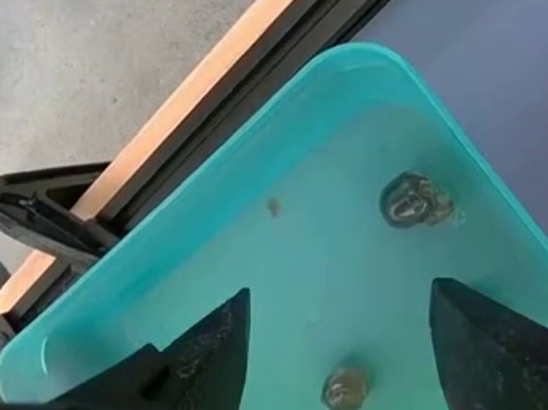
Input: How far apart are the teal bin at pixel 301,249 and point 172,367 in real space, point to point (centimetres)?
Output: 15.0
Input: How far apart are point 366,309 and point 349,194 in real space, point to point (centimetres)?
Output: 4.7
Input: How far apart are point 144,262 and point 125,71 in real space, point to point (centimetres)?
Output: 103.7
